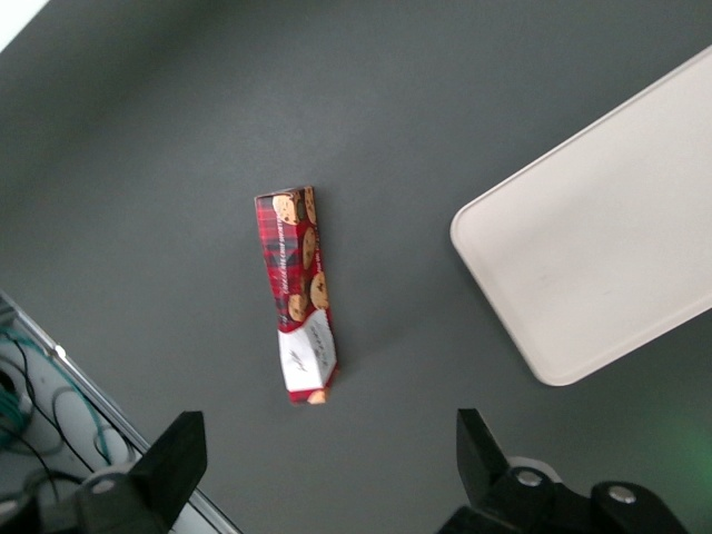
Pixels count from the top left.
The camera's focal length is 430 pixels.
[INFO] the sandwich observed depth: No sandwich in view.
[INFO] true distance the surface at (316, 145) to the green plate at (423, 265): No green plate visible.
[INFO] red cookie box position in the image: (295, 284)
